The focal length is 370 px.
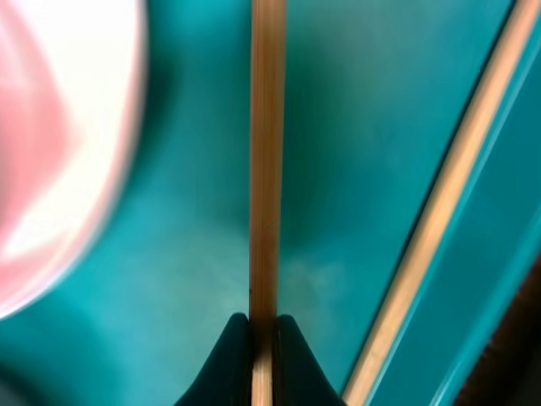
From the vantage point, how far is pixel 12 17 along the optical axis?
98 millimetres

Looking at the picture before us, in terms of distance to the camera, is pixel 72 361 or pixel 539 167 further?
pixel 72 361

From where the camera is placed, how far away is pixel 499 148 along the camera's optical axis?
10.2 centimetres

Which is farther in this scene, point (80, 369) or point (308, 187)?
point (80, 369)

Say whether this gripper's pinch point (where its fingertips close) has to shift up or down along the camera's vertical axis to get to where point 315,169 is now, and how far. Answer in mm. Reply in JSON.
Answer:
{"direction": "up", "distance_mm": 44}

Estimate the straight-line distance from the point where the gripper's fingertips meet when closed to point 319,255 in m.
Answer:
0.04

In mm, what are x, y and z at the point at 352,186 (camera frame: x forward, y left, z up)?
(111, -24, 5)

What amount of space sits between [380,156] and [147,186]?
0.238ft

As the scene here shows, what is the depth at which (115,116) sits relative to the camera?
0.10m

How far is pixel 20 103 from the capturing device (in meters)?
0.11

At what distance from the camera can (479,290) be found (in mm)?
111

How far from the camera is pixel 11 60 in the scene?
10.2cm

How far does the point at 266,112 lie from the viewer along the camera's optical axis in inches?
4.12

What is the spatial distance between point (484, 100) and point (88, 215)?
121mm

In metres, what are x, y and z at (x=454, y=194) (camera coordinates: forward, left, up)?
(0.107, -0.053, 0.002)

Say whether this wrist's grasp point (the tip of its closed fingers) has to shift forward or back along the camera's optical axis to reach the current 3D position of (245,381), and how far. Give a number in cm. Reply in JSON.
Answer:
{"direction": "back", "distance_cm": 3.1}

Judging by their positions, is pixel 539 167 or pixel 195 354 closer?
pixel 539 167

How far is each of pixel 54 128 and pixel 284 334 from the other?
0.292ft

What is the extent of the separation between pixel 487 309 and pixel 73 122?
0.14 meters

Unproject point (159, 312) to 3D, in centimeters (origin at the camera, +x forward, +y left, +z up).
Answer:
(13.0, 4.0, -3.9)

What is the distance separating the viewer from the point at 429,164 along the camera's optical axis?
108 mm

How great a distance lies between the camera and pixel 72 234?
4.56 inches

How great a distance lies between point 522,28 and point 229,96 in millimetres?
79

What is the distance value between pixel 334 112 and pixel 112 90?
0.207 ft

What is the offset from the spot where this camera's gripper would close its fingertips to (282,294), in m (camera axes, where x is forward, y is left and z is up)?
(0.028, -0.007, 0.004)
